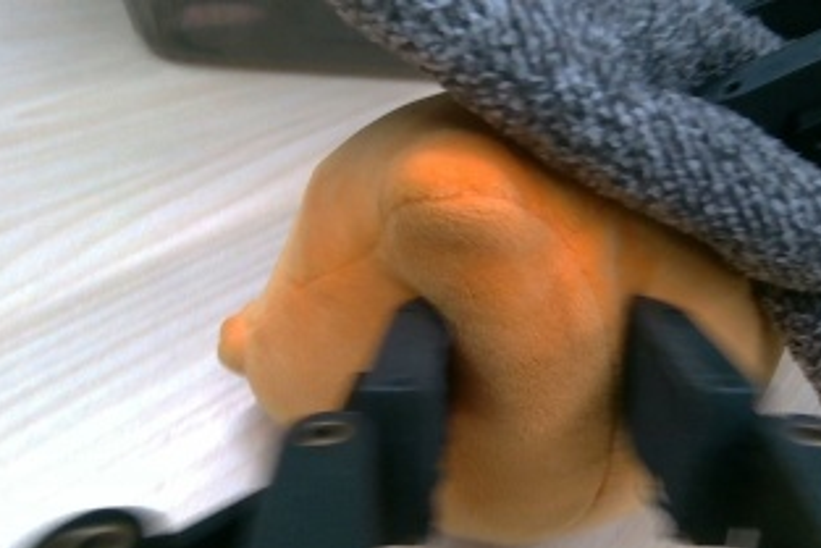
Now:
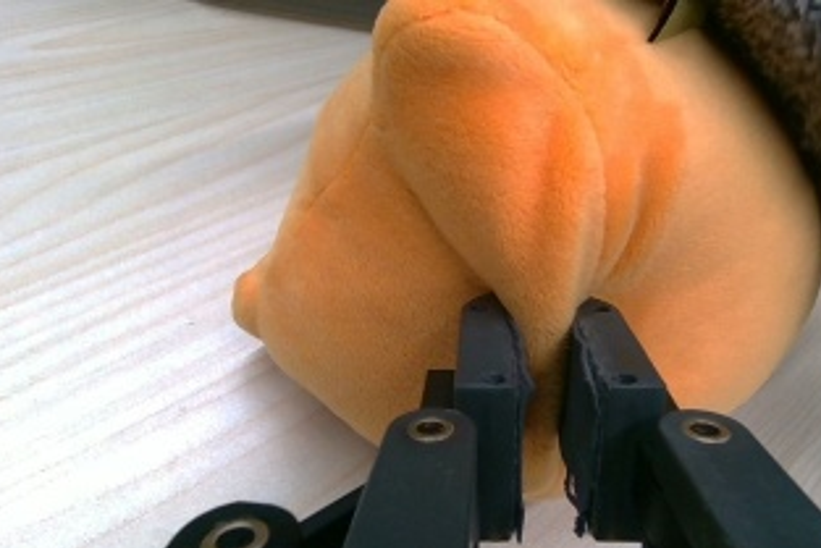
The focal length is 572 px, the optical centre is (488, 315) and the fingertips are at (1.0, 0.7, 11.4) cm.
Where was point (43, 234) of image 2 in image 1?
[32, 287]
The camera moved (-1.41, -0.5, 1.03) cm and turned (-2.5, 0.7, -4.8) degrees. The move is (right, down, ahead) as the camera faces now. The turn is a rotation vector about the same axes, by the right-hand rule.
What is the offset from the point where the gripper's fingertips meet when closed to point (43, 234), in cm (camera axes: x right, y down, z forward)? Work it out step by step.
In image 1: (32, 287)
Lens distortion: small
Without the rotation = (32, 287) rotated by (2.5, -0.7, 4.8) degrees = (23, 223)
Disparity in x = 23 - 43 = -20 px
Pixels from centre = 23 - 488 = -465 px
Depth = (focal length × move right - pixels from centre × move ahead) / disparity = (572 × (-1.41) - (-465) × 1.03) / (-20) = (-806.52 - (-478.95)) / (-20) = -327.57 / (-20) = 16.4 cm
Right of the camera = (x - centre x) × depth / focal length = (43 - 488) × 16.4 / 572 = -12.8 cm
Down from the camera = (y - centre y) × depth / focal length = (234 - 315) × 16.4 / 572 = -2.3 cm
From the fingertips = (right, down, depth) - fingertips = (-12.8, -2.3, 16.4) - (1.0, 0.7, 11.4) = (-13.8, -3.0, 5.0) cm
Between the fingers? no
